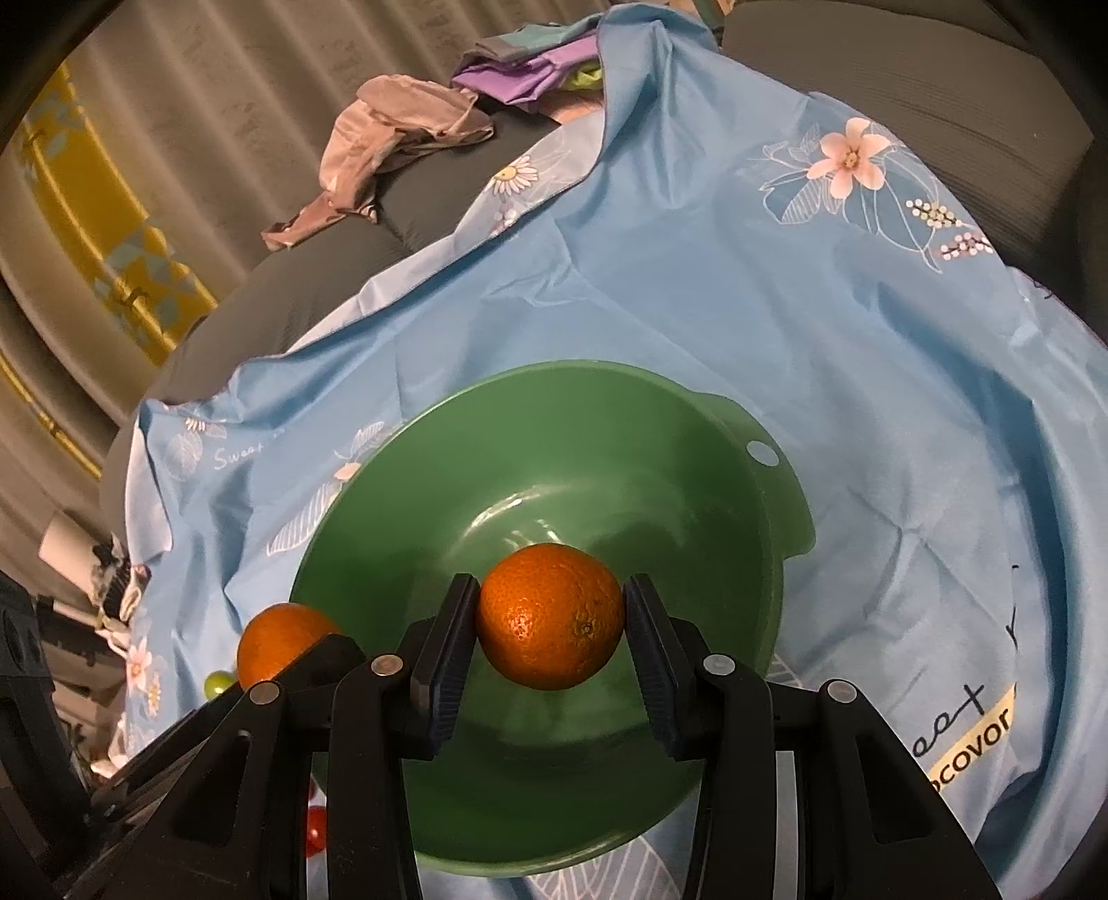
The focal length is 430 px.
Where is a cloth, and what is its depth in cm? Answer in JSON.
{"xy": [901, 382], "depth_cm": 19.3}
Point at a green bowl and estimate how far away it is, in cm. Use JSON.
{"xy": [629, 466], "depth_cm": 20.7}
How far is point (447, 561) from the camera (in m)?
0.24
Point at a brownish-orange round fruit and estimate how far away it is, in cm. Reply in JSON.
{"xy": [552, 604], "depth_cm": 9.9}
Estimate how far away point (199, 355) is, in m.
0.46
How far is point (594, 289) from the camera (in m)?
0.37
